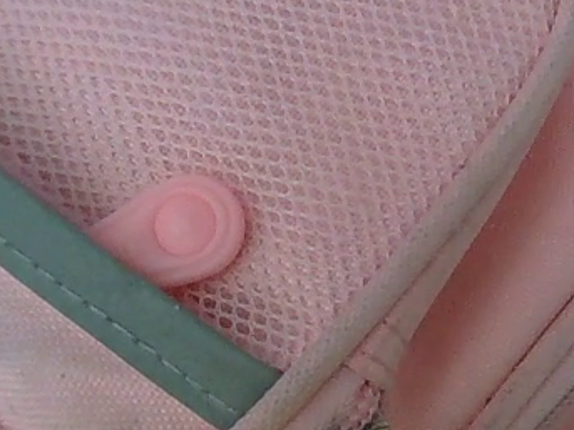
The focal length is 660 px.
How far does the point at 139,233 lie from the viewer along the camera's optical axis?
10.1 cm

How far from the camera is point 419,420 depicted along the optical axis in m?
0.096

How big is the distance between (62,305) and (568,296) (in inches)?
2.98

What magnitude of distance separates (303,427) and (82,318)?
0.116ft

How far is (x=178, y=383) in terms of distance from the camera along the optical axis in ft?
0.308

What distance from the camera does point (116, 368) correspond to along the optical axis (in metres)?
0.097

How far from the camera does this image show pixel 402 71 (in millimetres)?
99

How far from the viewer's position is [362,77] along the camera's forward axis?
0.100 metres

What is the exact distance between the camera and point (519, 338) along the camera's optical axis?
97 mm

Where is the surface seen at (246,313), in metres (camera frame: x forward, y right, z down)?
(0.099, -0.006, 0.015)

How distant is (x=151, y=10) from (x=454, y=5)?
4.6 cm

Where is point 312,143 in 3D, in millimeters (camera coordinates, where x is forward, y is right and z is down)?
(99, 4, -10)

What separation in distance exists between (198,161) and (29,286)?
0.030 m

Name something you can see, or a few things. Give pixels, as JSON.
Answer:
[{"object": "smooth grey band", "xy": [69, 293]}, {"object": "mesh pocket", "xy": [268, 51]}]

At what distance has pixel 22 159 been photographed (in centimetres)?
10.8
